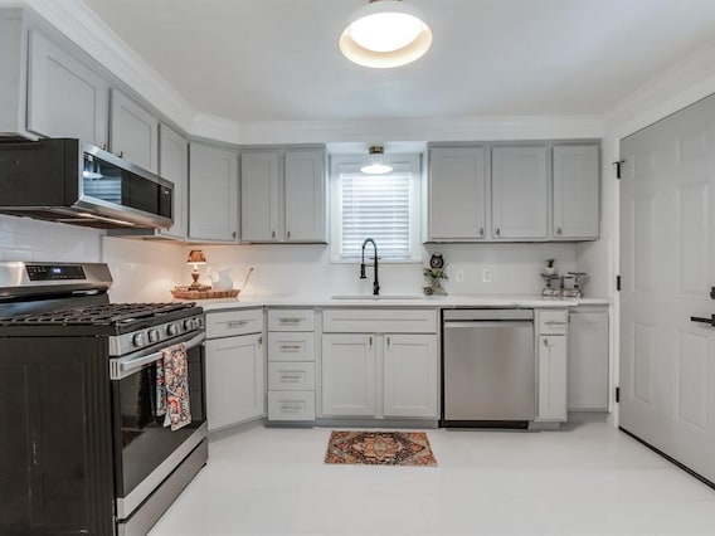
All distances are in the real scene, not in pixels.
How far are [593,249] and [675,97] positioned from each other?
1.20 m

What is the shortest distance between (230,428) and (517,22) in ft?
10.1

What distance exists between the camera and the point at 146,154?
250 centimetres

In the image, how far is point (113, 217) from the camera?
1944 millimetres

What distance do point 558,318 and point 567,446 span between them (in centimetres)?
86

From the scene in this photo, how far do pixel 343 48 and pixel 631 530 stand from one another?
242 cm

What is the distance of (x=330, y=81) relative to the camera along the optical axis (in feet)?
8.16

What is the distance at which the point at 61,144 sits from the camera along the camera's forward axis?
1.64 m

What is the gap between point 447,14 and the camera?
185cm

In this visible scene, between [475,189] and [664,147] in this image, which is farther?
[475,189]

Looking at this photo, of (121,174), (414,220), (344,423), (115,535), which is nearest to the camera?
(115,535)

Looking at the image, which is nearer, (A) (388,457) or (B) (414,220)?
(A) (388,457)

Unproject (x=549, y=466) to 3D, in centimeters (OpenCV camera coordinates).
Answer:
(116, 120, 243)

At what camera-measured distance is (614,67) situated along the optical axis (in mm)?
2378

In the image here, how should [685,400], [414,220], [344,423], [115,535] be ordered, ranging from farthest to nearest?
[414,220], [344,423], [685,400], [115,535]

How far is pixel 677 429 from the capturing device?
2.42m

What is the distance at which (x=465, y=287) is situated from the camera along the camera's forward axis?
11.6 ft

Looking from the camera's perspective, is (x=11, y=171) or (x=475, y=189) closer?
(x=11, y=171)

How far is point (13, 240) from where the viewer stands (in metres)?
1.83

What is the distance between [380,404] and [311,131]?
220 cm

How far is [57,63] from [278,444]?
2.46 metres

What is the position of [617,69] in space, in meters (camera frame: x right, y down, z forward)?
(1.56, -1.19, 2.41)

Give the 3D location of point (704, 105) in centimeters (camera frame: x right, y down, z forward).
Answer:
(191, -90, 222)
